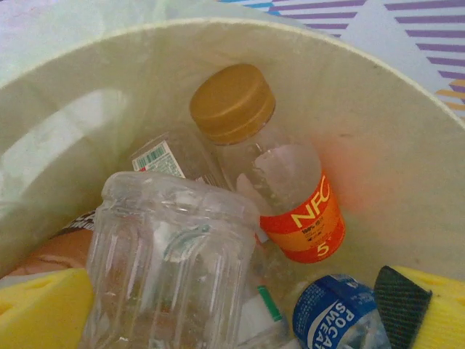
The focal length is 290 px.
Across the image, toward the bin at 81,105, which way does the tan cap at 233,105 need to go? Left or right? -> Left.
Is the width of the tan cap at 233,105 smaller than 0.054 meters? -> Yes.
